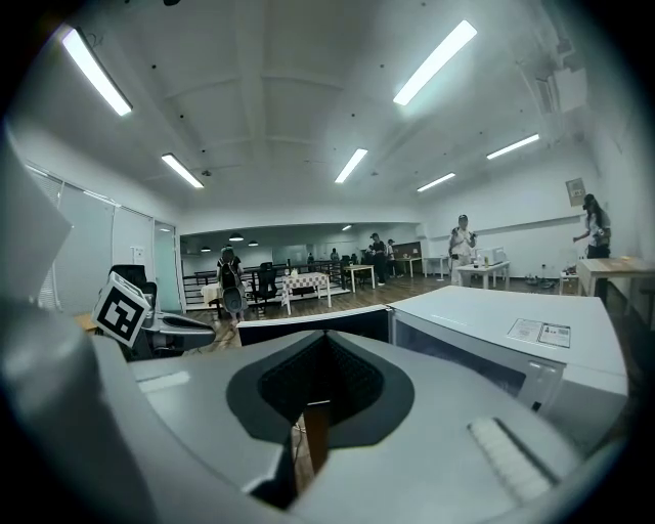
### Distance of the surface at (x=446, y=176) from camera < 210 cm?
No.

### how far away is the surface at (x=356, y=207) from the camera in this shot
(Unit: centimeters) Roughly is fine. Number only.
469

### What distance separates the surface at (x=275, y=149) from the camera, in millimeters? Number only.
3072

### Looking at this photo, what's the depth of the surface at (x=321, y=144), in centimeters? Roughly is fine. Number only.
306

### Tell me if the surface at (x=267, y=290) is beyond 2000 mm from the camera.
Yes.

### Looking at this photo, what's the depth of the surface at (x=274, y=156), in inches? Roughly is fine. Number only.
128

